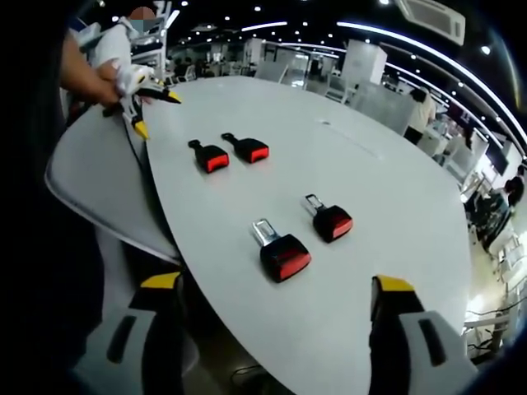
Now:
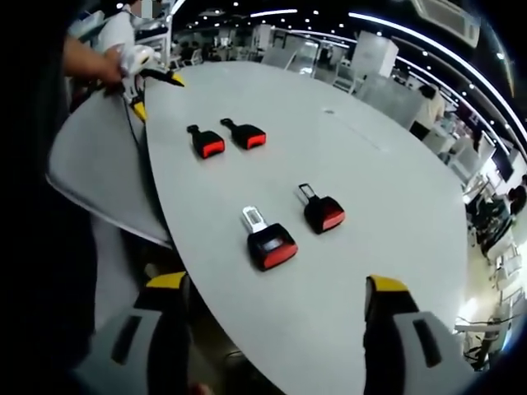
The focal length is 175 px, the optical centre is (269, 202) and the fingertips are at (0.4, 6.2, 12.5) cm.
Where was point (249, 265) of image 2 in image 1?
[264, 277]
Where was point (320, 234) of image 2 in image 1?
[330, 243]
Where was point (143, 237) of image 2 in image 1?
[149, 252]
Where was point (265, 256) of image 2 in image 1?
[280, 268]
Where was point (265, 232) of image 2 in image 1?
[278, 244]
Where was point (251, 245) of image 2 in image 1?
[264, 258]
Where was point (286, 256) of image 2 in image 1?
[300, 266]
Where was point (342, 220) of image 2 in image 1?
[350, 227]
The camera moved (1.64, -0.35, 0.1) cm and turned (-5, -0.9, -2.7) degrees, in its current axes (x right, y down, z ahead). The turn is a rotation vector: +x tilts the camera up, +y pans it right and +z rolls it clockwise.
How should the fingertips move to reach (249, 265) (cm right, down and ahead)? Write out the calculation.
In image 1: (264, 277)
Lens distortion: small
Corrected for the turn = (264, 277) rotated by (5, 0.9, 2.7) degrees = (264, 259)
Disparity in x = 264 - 249 = 15 px
Pixels from centre = 264 - 269 = -5 px
Depth = (focal length * move right - pixels from centre * move ahead) / disparity = (175 * 1.64 - (-5) * 0.1) / 15 = (287 - (-0.5)) / 15 = 287.5 / 15 = 19.2 cm
Right of the camera: about -2.3 cm
Down from the camera: about 7.3 cm
From the fingertips = (right, down, depth) - fingertips = (-2.3, 7.3, 19.2) - (0.4, 6.2, 12.5) = (-2.7, 1.1, 6.7) cm
Between the fingers? no
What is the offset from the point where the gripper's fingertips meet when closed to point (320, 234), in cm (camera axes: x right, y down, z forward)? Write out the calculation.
In image 1: (330, 243)
Lens distortion: too large to triangulate
Depth: about 23.9 cm
Right of the camera: about 7.3 cm
Down from the camera: about 4.7 cm
From the fingertips = (right, down, depth) - fingertips = (7.3, 4.7, 23.9) - (0.4, 6.2, 12.5) = (6.9, -1.5, 11.4) cm
Between the fingers? no
